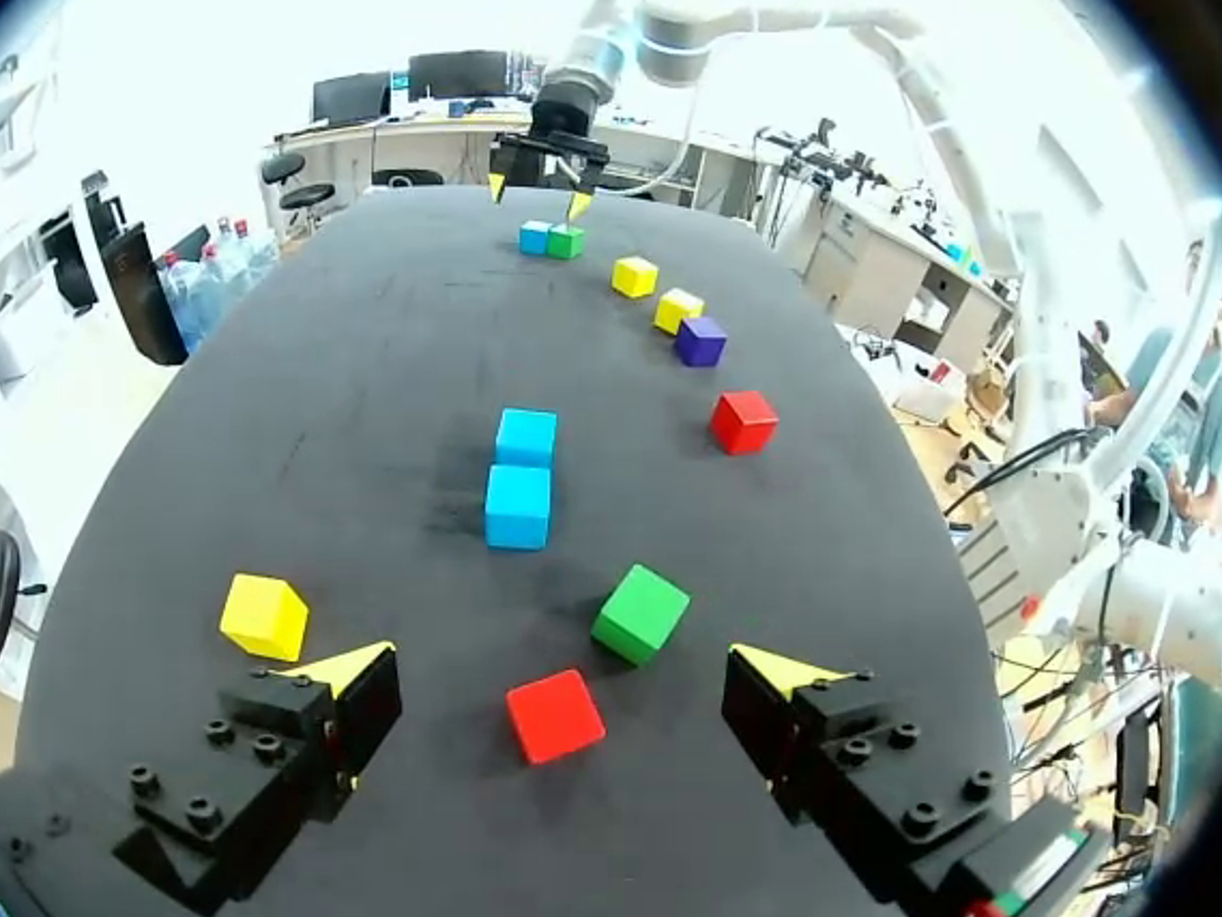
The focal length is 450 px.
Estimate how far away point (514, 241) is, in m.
0.483
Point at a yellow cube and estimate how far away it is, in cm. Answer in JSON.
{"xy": [265, 617], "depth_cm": 16.0}
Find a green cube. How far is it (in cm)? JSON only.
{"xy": [647, 606], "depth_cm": 18.6}
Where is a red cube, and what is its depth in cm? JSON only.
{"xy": [555, 718], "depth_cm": 15.3}
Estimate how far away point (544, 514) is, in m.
0.210
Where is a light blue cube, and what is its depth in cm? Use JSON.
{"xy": [518, 488], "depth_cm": 21.8}
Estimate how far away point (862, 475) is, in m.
0.295
